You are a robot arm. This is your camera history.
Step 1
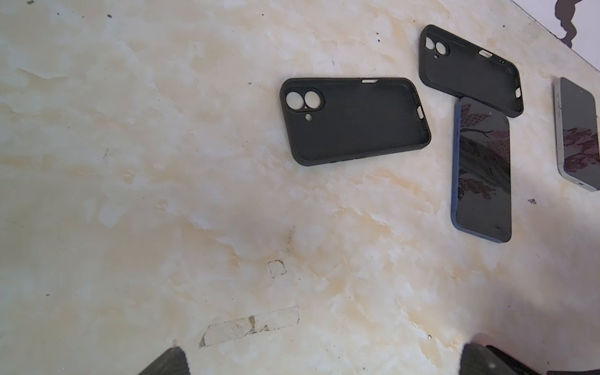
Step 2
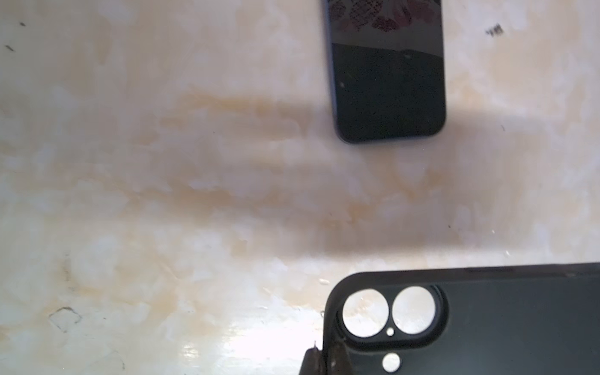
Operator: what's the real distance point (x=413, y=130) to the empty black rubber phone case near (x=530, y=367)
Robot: 4.8in.
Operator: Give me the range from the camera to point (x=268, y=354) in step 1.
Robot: 7.8in.
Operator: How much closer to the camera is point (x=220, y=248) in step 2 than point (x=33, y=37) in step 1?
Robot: 2.1in.
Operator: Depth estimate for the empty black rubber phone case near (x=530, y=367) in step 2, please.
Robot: 3.8in.
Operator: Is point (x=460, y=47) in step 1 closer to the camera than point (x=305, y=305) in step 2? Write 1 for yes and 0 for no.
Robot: 0
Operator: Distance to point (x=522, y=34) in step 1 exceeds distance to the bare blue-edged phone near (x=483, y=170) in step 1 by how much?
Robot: 4.3in.
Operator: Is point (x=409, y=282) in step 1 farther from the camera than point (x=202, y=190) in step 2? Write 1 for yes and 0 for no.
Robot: 1
